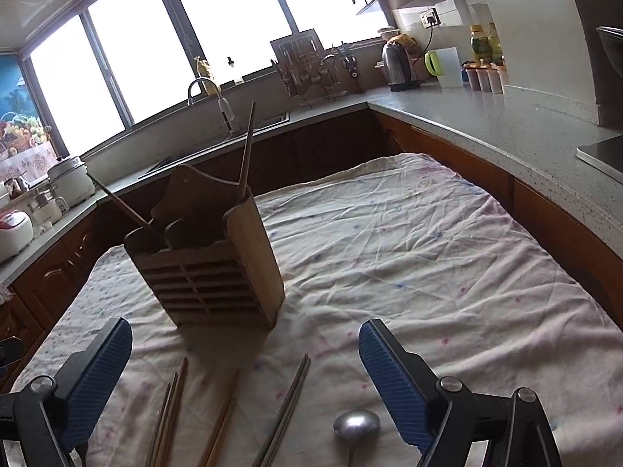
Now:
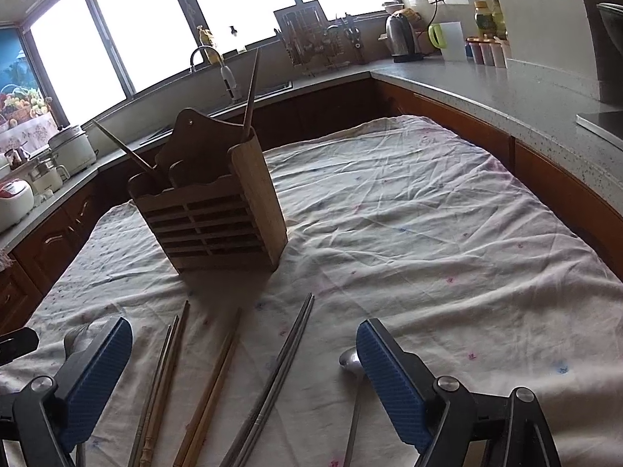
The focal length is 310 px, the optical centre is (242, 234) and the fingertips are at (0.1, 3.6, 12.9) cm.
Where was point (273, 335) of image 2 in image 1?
[270, 398]
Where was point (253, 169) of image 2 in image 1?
[248, 232]
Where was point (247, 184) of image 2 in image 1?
[243, 250]
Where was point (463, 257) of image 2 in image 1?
[459, 315]
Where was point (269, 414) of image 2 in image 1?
out of view
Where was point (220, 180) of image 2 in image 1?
[216, 245]
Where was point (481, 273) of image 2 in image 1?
[476, 332]
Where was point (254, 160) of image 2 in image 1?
[250, 223]
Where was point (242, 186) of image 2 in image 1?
[238, 252]
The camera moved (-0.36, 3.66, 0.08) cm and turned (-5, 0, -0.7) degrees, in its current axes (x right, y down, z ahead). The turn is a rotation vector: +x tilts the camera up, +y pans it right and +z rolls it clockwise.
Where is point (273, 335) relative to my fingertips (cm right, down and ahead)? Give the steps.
Same point in image 1: (270, 398)
Lens distortion: too large to triangulate
Depth ≈ 25.9 cm
Right of the camera ≈ 2.7 cm
Down from the camera ≈ 8.8 cm
From the fingertips = (right, down, depth) - fingertips = (2.7, 8.8, 25.9) - (0.1, 3.6, 12.9) = (2.6, 5.2, 13.0) cm
Would closing now pinch that exact spot? no
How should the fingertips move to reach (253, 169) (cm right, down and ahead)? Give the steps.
Same point in image 1: (248, 232)
Lens distortion: small
Without the rotation = (248, 232) rotated by (5, 0, 0.7) degrees = (248, 205)
Shift in y = 205 - 169 = 36 px
Pixels from centre = 205 - 234 = -29 px
Depth = (focal length * move down - pixels from centre * move ahead) / shift = (310 * 3.66 - (-29) * 0.08) / 36 = (1134.6 - (-2.32)) / 36 = 1136.92 / 36 = 31.6 cm
Right of the camera ≈ 1.1 cm
Down from the camera ≈ -6.8 cm
From the fingertips = (right, down, depth) - fingertips = (1.1, -6.8, 31.6) - (0.1, 3.6, 12.9) = (1.0, -10.4, 18.7) cm
Would closing now pinch that exact spot? no
